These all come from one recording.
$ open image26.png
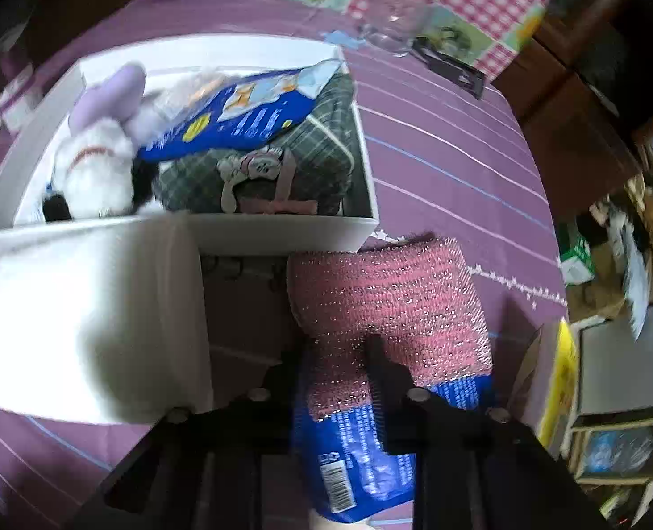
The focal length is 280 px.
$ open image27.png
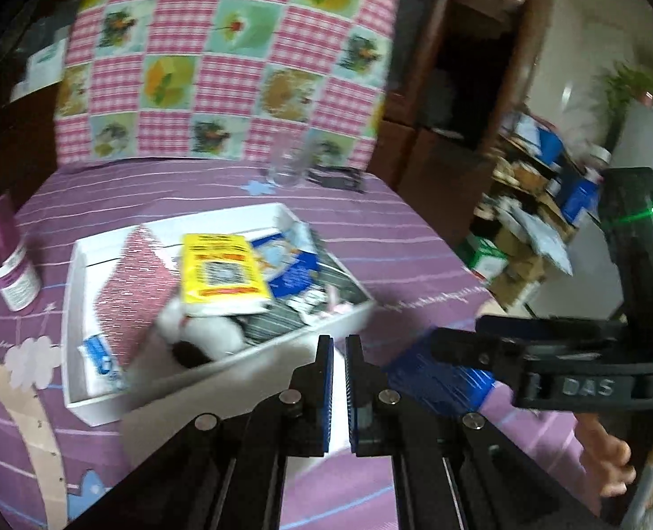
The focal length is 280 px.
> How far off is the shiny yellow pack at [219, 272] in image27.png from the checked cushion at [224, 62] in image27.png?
0.422 meters
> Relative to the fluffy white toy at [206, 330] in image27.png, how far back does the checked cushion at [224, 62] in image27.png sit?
0.192 meters
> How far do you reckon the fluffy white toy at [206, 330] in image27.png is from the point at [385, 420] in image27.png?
0.151 meters
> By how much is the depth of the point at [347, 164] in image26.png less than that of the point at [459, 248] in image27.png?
0.942 meters
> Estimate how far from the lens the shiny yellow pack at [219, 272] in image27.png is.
0.205 meters
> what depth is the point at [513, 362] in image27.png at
0.084 meters
